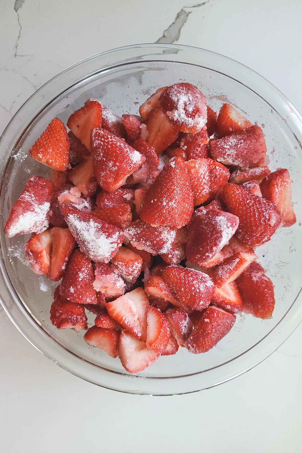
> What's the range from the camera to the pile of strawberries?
About 0.252 metres.
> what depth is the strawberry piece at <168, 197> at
About 0.250 metres.
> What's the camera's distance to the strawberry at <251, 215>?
About 0.269 metres.
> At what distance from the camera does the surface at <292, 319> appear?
About 0.304 metres.
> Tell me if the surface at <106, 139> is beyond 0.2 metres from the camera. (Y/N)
Y.
